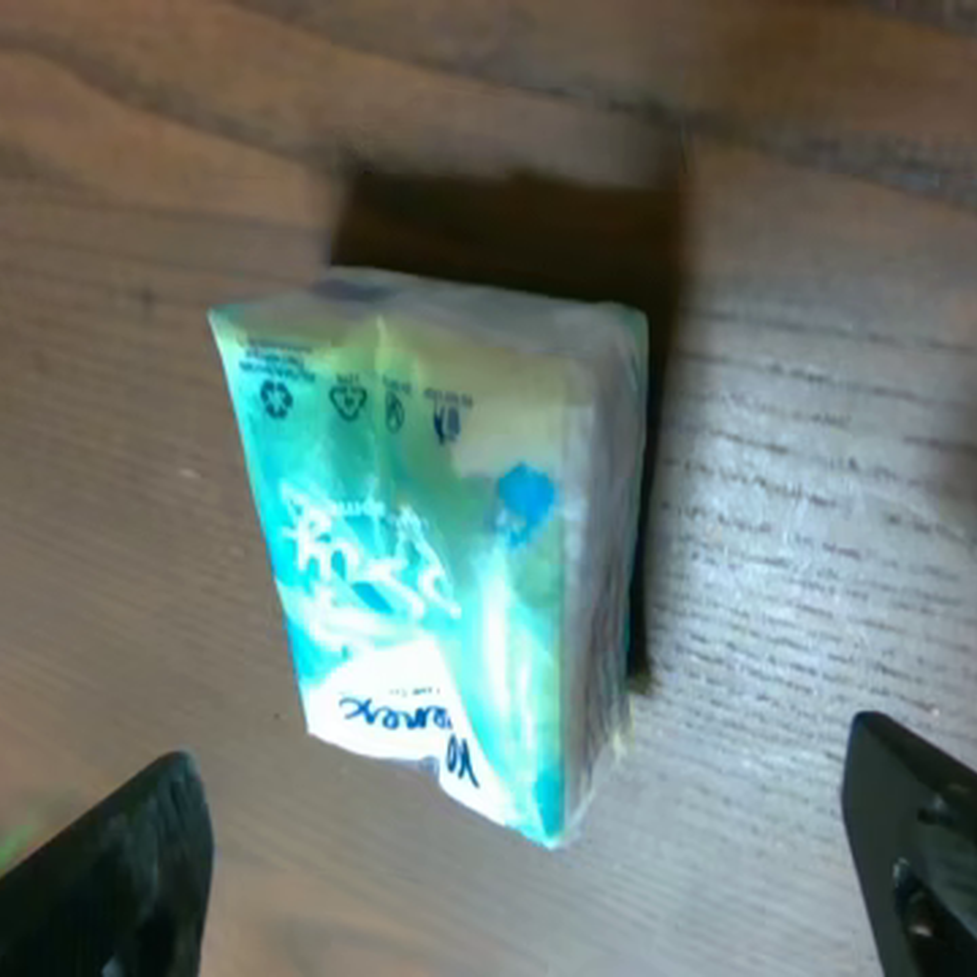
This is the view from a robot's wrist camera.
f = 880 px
(1) For alignment with the pale-green packet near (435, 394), how should the TCP move across and up or down in its own frame, in metres? Reply in plain English.
Solution: Jog 0.007 m to the left and 0.040 m up.
(2) Range to the pale-green packet, in metres? Reply in plain English.
Solution: That's 0.095 m.
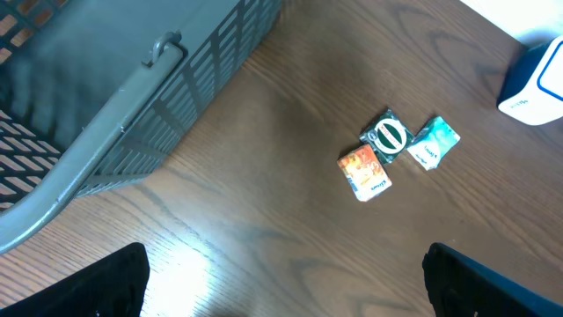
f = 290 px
(3) For alignment with the basket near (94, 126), how should the TCP move across and up or down in its own frame, in metres? Reply in plain English.
Solution: Jog 0.114 m to the left and 0.015 m up.
(4) Range to the basket, in metres? Reply in plain English.
Solution: That's 0.171 m.
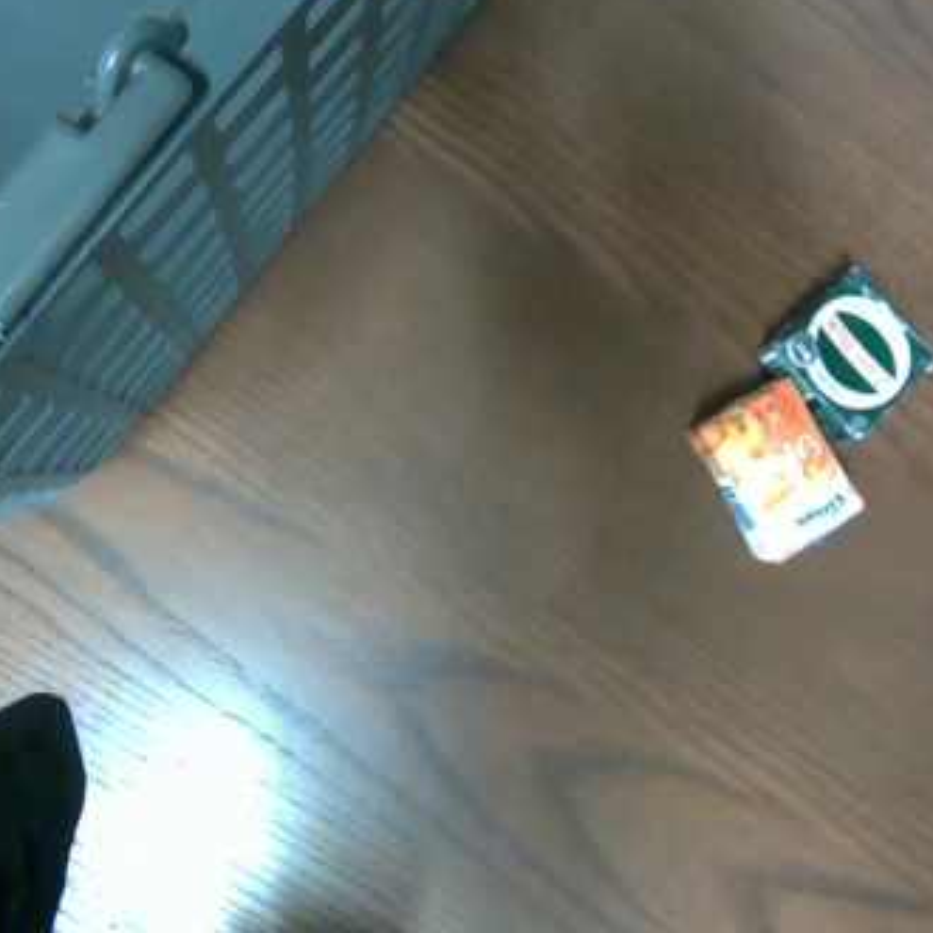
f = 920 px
(5) Range to the package near (764, 448), in metres? Reply in plain English.
Solution: That's 0.428 m.
